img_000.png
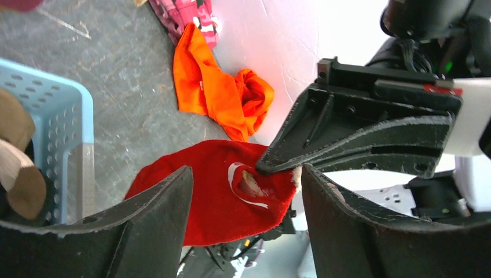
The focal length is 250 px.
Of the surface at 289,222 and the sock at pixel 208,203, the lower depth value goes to the sock at pixel 208,203.
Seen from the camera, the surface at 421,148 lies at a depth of 0.164m.
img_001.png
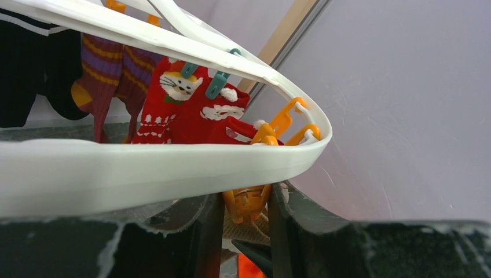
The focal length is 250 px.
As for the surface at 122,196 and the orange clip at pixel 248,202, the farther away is the orange clip at pixel 248,202.
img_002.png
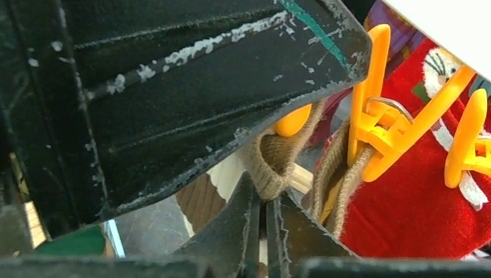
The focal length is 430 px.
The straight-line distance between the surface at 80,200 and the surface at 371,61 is 0.089m.
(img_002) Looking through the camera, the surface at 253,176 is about 0.129m away.
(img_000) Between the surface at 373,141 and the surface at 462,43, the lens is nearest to the surface at 373,141.
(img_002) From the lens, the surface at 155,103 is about 0.082m away.
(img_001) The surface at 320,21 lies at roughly 0.633m from the camera.
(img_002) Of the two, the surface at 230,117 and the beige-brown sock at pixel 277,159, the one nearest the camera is the surface at 230,117.
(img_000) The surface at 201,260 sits 0.434m from the camera.
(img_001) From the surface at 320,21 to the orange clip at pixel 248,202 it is 0.630m.
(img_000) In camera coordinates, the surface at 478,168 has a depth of 0.302m.
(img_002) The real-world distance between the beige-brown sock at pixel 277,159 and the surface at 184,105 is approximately 0.048m.
